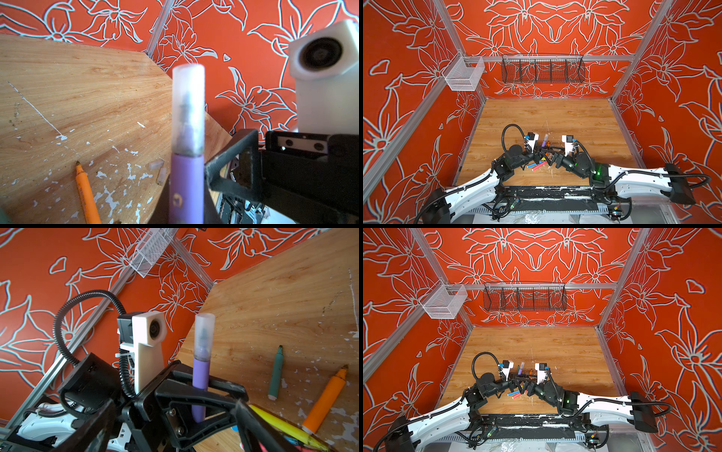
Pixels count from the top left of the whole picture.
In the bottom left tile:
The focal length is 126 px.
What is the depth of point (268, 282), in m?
0.454
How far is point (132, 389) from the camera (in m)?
0.147
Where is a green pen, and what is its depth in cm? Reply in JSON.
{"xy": [276, 375], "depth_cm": 27.4}
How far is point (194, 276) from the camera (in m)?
0.805
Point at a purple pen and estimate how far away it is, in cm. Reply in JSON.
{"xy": [201, 377], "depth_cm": 11.2}
